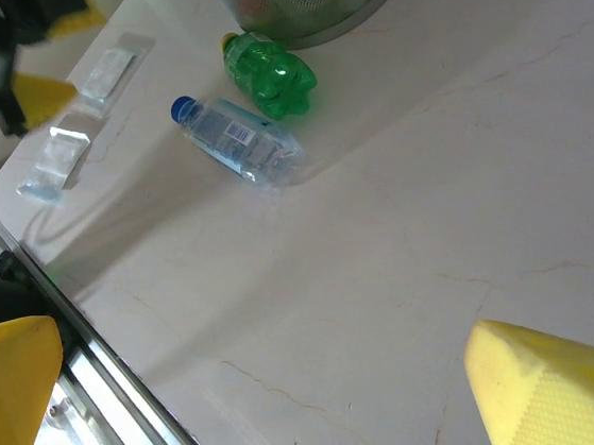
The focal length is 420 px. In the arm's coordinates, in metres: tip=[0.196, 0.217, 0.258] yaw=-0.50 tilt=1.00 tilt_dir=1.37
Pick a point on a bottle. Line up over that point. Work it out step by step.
Bottle: pixel (272, 75)
Spot straight below the gripper: (407, 382)
Offset right in the picture ≈ -0.073 m
Offset up in the picture ≈ 0.254 m
Picture right, in the arm's axes = (cos(yaw), sin(yaw)) = (cos(-0.50), sin(-0.50)) = (0.878, -0.479)
Picture up, in the arm's axes = (-sin(yaw), cos(yaw)) = (0.479, 0.878)
Move = offset right × picture right + offset up × picture up = -0.073 × (0.878, -0.479) + 0.254 × (0.479, 0.878) = (0.058, 0.258) m
Goal = tip + move = (0.196, 0.217) + (0.058, 0.258) = (0.254, 0.475) m
Length of the move = √(0.058² + 0.258²) = 0.264 m
Lined up to begin with (within 0.02 m)? 0.264 ≥ 0.02, so no
